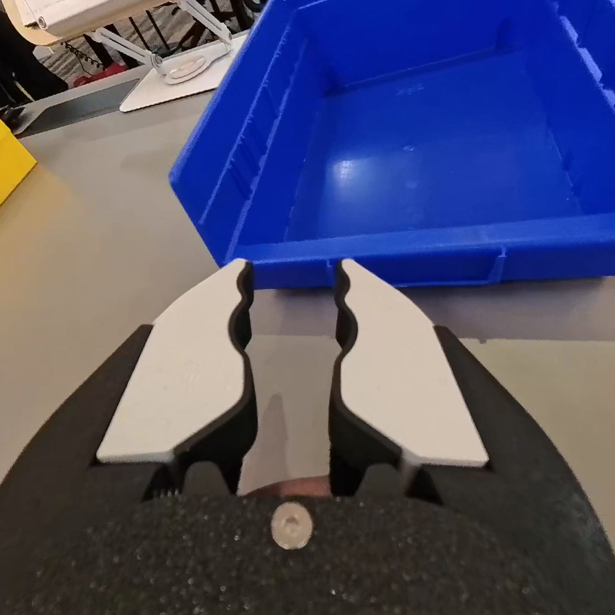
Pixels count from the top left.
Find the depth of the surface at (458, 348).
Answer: Approximately 8.8 centimeters.
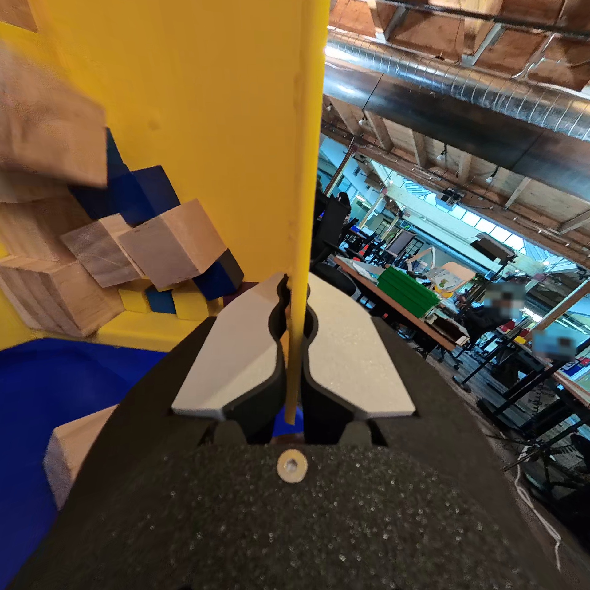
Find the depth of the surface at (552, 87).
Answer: Approximately 255.8 centimeters.
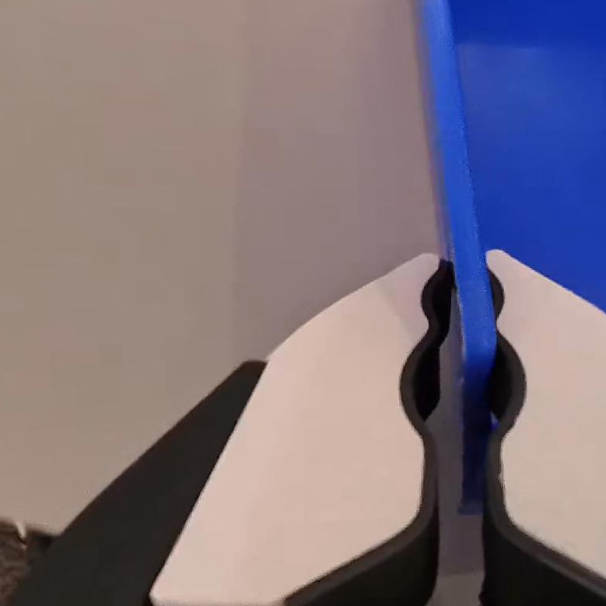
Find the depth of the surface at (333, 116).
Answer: Approximately 23.5 centimeters.
